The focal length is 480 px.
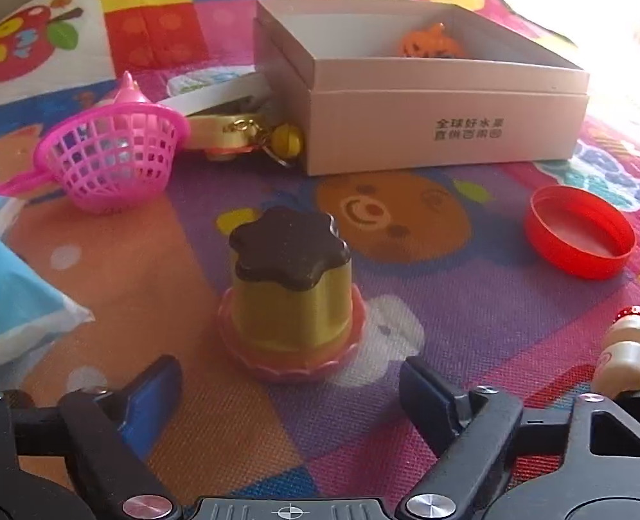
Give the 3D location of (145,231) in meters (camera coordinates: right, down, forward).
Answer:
(-0.087, -0.014, 0.229)

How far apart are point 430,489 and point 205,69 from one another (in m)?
0.43

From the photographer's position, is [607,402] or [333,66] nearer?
[607,402]

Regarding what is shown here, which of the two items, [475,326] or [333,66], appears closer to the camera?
[475,326]

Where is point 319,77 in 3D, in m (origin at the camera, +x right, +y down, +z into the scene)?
(0.001, -0.093, 0.235)

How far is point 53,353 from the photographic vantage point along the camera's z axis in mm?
168

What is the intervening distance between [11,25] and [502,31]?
1.610 ft

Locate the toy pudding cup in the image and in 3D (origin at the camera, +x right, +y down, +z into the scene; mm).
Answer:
(290, 296), at (-9, 11, 148)

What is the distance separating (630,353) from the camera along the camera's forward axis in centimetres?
14.9

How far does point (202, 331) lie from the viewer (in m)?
0.18

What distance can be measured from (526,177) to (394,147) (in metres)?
0.10

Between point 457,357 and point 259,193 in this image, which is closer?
point 457,357

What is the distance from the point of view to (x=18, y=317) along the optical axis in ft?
0.46

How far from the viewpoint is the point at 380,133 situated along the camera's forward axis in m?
0.26

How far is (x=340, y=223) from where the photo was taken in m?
0.24

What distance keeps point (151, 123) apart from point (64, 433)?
0.571 ft

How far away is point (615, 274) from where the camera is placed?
221mm

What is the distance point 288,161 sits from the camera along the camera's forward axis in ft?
0.88
